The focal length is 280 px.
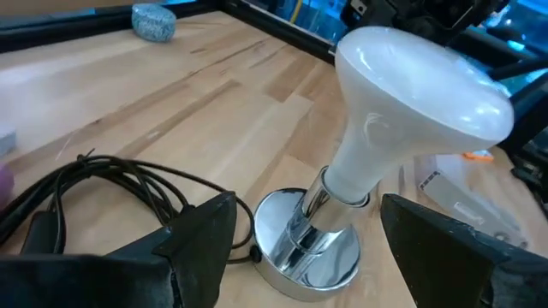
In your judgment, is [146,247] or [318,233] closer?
[146,247]

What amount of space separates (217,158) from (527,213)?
0.441 meters

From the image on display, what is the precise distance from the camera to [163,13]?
1.318ft

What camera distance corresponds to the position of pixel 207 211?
0.085 metres

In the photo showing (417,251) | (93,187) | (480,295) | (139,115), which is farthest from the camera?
(139,115)

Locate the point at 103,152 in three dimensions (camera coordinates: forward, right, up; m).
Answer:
(0.226, -0.142, 0.004)

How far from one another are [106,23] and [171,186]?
1.028 feet

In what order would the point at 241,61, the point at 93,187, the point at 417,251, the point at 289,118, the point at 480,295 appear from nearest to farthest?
1. the point at 480,295
2. the point at 417,251
3. the point at 93,187
4. the point at 289,118
5. the point at 241,61

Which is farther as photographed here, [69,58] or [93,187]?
[69,58]

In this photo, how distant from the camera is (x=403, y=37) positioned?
5.49 inches

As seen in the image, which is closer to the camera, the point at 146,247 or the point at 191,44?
the point at 146,247

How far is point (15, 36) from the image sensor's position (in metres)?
0.286

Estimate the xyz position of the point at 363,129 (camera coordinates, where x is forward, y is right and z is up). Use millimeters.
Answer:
(136, 43, 14)

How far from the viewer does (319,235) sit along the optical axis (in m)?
0.200

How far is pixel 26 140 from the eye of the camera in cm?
21.1

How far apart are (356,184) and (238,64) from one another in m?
0.344

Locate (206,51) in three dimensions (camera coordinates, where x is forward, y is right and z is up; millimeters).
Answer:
(441, -111, 169)

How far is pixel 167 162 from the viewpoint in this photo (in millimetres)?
244

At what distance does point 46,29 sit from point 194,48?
18.4 centimetres

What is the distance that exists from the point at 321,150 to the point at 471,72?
220mm

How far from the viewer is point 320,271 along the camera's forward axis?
0.634ft

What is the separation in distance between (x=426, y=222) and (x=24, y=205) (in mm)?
212

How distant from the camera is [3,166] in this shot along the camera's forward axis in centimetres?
16.5
